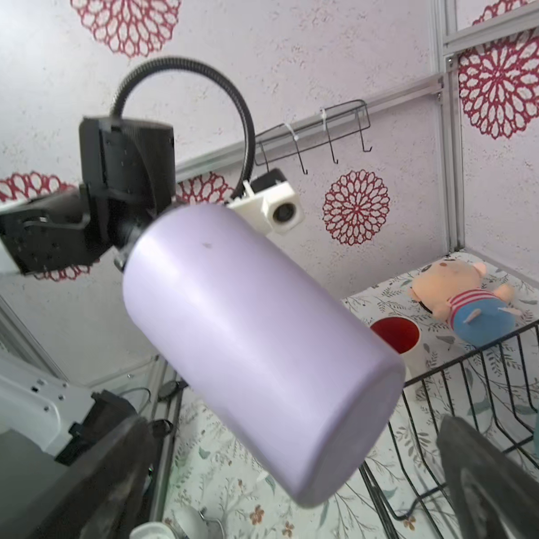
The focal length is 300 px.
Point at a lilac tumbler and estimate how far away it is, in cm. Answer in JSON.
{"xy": [286, 365], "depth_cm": 10.3}
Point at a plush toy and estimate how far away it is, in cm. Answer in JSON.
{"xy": [477, 313], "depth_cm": 45.1}
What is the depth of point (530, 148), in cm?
53.2
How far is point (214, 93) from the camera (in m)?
0.57
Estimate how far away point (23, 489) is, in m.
0.52
